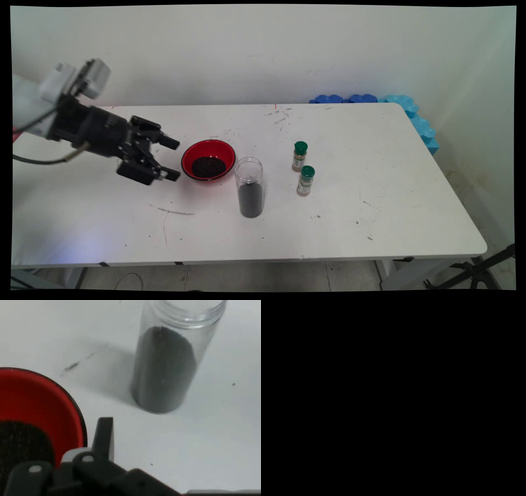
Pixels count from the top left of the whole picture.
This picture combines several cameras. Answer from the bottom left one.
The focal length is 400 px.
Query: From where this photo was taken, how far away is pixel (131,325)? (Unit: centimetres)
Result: 49.2 cm.
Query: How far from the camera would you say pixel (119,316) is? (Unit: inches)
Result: 19.6 in.
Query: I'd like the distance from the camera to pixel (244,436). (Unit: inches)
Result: 17.3 in.
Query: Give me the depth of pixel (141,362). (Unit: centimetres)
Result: 38.2 cm.
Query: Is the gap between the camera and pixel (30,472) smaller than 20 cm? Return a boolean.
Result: True
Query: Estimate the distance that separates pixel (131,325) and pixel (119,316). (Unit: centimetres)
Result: 2.0 cm.
